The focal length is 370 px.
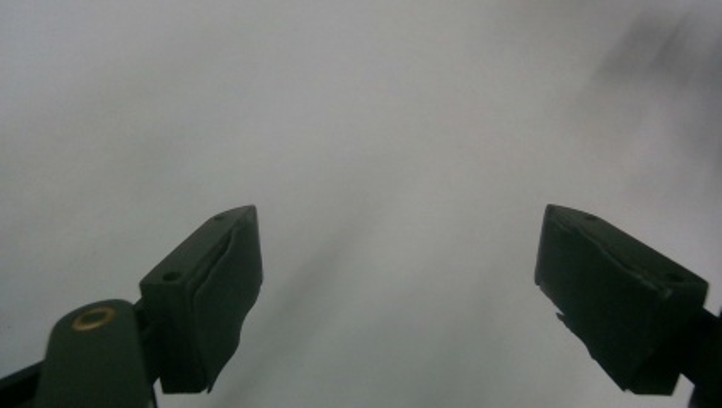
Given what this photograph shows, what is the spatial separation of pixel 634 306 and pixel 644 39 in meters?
0.281

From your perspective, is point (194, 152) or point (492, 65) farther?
point (492, 65)

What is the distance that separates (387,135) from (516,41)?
11.8 cm

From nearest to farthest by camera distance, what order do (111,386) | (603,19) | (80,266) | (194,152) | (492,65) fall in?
(111,386), (80,266), (194,152), (492,65), (603,19)

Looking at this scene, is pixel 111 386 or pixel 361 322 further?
pixel 361 322

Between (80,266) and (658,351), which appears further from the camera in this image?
(80,266)

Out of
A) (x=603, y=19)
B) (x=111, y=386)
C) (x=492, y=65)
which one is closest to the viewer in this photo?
(x=111, y=386)

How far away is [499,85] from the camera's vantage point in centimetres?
21.3

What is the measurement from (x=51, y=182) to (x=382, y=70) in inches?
6.21

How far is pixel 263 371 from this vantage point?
5.33 inches

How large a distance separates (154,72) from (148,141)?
37 millimetres

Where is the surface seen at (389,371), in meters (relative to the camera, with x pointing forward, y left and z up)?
(0.145, -0.012, -0.066)

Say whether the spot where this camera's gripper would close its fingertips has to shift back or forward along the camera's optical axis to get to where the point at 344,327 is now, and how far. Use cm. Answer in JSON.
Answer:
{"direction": "forward", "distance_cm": 3.5}

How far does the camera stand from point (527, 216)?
0.185 metres

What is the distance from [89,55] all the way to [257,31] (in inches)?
3.06

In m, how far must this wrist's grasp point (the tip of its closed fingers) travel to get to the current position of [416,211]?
0.062

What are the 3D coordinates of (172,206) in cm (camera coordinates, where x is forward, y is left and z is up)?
(15.1, 7.6, -0.1)

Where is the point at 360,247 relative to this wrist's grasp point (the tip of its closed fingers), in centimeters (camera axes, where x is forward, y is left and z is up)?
(4.8, 1.0, -1.3)

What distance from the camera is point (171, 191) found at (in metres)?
0.153

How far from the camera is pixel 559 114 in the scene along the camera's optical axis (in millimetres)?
215

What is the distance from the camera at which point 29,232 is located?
0.446 feet

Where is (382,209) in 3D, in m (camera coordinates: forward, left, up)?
(0.169, -0.011, -0.003)

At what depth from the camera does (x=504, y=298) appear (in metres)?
0.166

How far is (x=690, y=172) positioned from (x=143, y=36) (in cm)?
31.5

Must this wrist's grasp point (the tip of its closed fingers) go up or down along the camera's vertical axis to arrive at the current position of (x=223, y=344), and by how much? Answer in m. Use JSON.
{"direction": "down", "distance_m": 0.022}

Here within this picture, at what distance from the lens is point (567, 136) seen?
21.1cm

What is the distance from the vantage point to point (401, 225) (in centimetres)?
16.9
